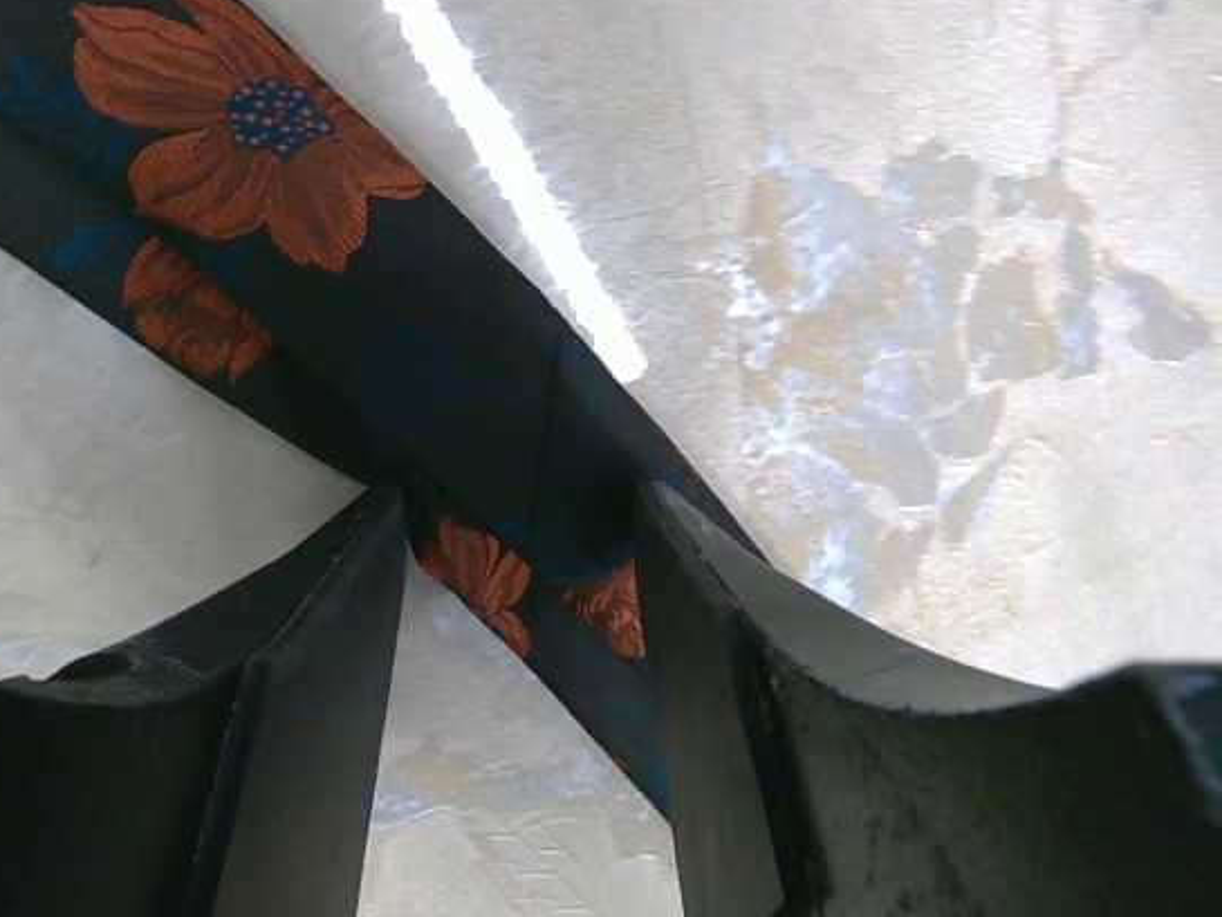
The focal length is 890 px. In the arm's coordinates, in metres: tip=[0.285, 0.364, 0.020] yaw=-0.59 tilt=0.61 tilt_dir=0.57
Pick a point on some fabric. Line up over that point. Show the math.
Fabric: at (3, 32)
Spot straight below the gripper: (514, 498)
Gap right in the image ~ -0.065 m
Gap up in the image ~ 0.072 m
Image right, in the arm's axes = (cos(yaw), sin(yaw)) = (cos(-0.59), sin(-0.59)) = (0.831, -0.556)
Image up, in the arm's axes = (-sin(yaw), cos(yaw)) = (0.556, 0.831)
Move = gap right * image right + gap up * image up = -0.065 * (0.831, -0.556) + 0.072 * (0.556, 0.831) = (-0.014, 0.096) m
Target = tip + move = (0.285, 0.364) + (-0.014, 0.096) = (0.271, 0.460) m
Length of the move = sqrt((-0.014)**2 + 0.096**2) = 0.097 m
Lined up already (within 0.02 m)? 0.097 >= 0.02, so no
